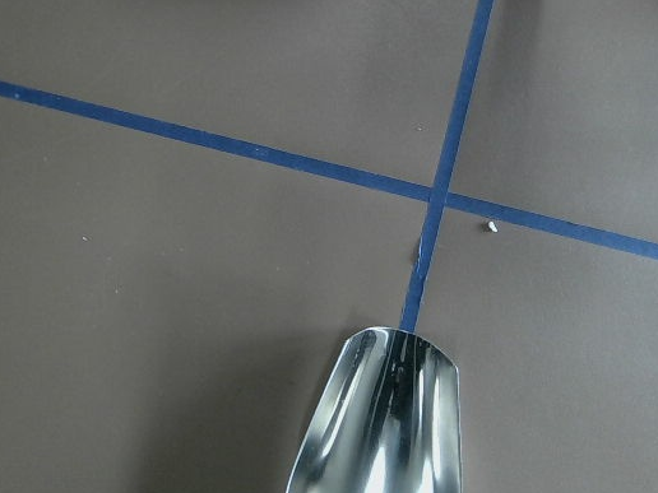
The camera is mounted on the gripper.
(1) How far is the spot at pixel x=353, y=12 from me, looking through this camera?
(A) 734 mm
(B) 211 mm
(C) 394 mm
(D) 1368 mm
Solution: (C)
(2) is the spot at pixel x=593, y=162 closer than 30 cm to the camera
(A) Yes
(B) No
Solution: (B)
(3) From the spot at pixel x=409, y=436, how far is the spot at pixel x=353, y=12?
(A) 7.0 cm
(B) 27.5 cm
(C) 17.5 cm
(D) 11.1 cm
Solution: (B)
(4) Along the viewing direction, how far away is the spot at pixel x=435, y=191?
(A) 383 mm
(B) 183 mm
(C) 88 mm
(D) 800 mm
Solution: (A)
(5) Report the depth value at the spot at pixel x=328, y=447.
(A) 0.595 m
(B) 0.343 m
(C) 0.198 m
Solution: (B)
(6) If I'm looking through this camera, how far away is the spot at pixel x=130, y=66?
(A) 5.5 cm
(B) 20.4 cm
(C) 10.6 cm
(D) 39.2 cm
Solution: (D)
